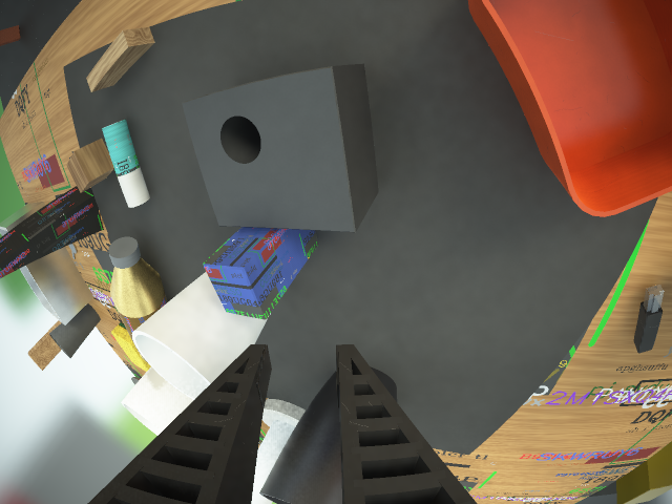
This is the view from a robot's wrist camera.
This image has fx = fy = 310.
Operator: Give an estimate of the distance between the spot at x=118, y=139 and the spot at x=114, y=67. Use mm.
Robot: Roughly 56 mm.
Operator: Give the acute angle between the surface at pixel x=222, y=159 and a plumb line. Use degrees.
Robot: Roughly 89°.
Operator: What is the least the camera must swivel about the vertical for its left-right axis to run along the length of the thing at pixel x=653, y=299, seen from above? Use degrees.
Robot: Roughly 61°.
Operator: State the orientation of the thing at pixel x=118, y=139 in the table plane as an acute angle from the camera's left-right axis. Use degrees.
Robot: Roughly 83°.
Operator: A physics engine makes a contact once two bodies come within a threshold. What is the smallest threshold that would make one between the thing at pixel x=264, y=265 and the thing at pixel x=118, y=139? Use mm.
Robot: Roughly 119 mm.
